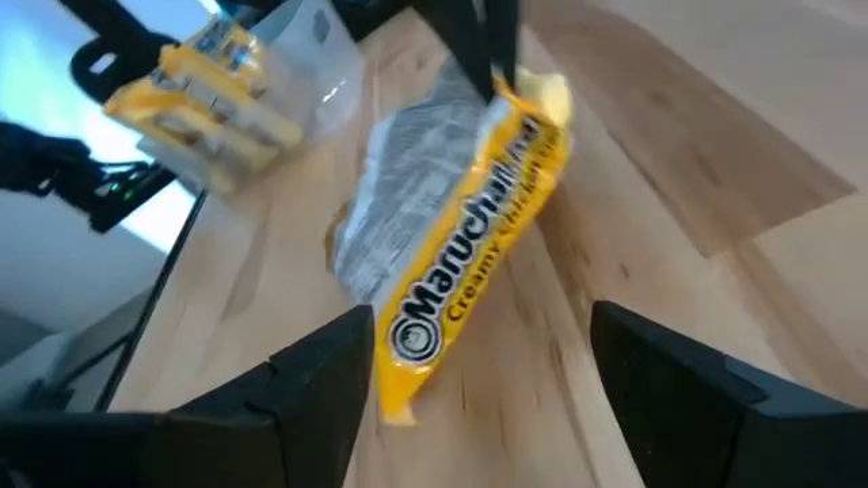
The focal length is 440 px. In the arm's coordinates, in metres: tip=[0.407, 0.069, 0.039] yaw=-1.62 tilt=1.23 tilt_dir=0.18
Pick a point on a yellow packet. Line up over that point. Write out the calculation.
Yellow packet: pixel (502, 191)
Where the gripper would land: (557, 396)
Error right in the image ~ 0.011 m (measured in the arm's xy plane; from this camera angle, the point appears left of the landing spot)
Error up in the image ~ 0.041 m
Image right, in the arm's axes = (cos(yaw), sin(yaw)) = (cos(-1.62), sin(-1.62)) = (-0.049, -0.999)
Image up, in the arm's axes = (-sin(yaw), cos(yaw)) = (0.999, -0.049)
Move = error right * image right + error up * image up = 0.011 * (-0.049, -0.999) + 0.041 * (0.999, -0.049) = (0.040, -0.013) m
Goal = tip + move = (0.407, 0.069) + (0.040, -0.013) = (0.447, 0.056) m
Distance to move = sqrt(0.040**2 + (-0.013)**2) = 0.042 m
Lined up already (within 0.02 m)? 0.042 >= 0.02, so no
